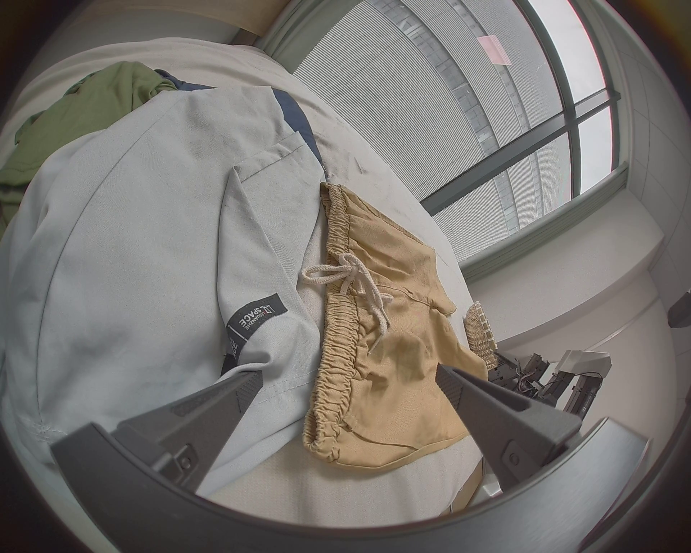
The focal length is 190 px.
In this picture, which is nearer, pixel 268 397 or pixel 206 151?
pixel 268 397

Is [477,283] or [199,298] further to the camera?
[477,283]

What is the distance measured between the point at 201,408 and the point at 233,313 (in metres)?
0.058

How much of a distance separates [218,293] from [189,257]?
2.8 cm

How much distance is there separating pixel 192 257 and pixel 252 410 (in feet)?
0.306

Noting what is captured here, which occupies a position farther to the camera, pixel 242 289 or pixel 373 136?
pixel 373 136

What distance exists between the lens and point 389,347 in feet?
0.568

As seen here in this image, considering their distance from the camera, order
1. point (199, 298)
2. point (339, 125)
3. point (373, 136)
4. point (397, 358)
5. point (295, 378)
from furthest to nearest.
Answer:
point (373, 136) > point (339, 125) > point (397, 358) > point (295, 378) > point (199, 298)

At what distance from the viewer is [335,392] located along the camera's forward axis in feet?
0.373

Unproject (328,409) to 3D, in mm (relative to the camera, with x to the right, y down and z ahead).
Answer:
(-10, 83, 102)

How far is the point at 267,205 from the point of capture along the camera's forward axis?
167mm

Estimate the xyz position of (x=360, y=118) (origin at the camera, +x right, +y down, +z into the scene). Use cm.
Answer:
(9.4, -94.9, 90.2)

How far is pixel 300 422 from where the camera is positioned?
0.336 feet

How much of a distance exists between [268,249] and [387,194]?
0.519 meters

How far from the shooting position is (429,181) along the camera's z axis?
50.25 inches

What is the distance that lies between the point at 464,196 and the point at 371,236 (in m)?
1.444

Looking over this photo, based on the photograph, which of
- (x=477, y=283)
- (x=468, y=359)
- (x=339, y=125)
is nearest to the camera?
(x=468, y=359)

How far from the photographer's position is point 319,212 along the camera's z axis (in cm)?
23.2

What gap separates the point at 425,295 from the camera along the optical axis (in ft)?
1.108

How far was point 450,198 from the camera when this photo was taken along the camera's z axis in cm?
125.8

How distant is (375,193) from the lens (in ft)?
1.536

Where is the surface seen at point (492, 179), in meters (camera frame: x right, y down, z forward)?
(1.186, -0.782, 1.136)

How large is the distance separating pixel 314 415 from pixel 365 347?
2.83 inches
